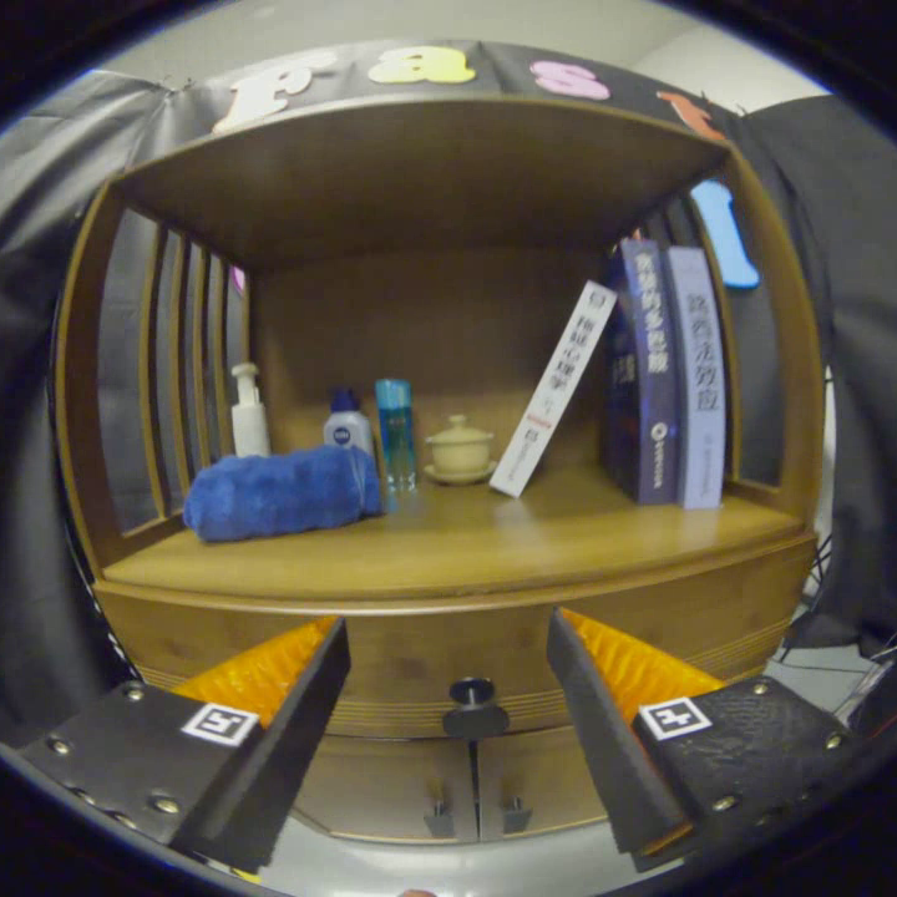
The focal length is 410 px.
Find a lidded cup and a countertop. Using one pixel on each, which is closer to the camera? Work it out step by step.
Lidded cup: pixel (460, 449), depth ≈ 45.6 cm
Countertop: pixel (470, 550), depth ≈ 26.7 cm
Comparison: 26.7 < 45.6
Answer: countertop
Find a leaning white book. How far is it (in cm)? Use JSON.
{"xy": [551, 390], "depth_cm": 38.3}
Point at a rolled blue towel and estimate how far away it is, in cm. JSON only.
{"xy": [284, 492], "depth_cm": 30.9}
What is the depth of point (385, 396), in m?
0.462
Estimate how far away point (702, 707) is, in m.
0.064
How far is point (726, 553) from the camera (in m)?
0.219
